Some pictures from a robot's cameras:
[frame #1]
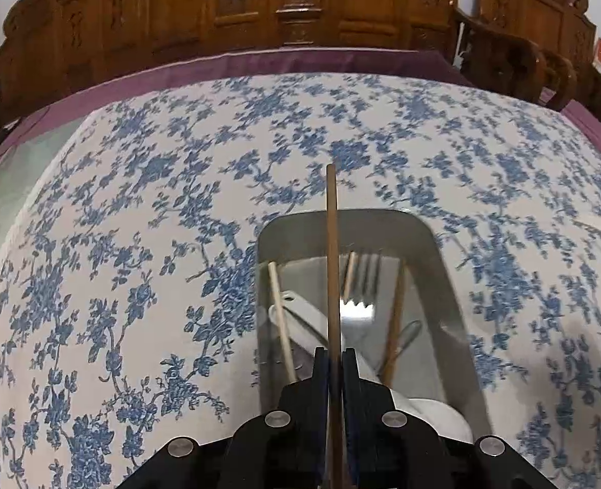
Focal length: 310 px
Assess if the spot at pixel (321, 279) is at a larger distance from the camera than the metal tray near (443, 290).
yep
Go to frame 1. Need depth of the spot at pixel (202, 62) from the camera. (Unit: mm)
924 mm
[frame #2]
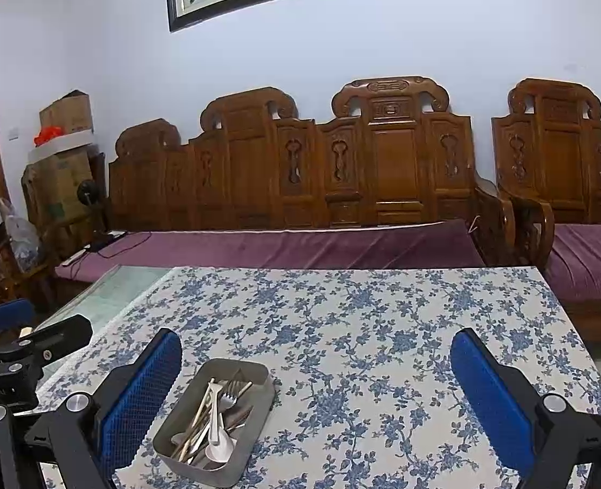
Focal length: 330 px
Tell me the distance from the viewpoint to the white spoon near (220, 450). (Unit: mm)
382 mm
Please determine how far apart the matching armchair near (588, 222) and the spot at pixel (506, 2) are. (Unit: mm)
1086 mm
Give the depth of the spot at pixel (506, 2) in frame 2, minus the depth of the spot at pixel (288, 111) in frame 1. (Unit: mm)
561 mm
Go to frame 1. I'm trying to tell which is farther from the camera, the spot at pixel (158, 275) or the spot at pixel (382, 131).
the spot at pixel (382, 131)
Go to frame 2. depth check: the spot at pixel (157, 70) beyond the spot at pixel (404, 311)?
yep
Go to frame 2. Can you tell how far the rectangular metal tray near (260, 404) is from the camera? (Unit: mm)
445 mm
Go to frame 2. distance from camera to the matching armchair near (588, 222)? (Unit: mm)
1103 mm
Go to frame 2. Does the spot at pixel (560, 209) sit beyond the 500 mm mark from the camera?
yep
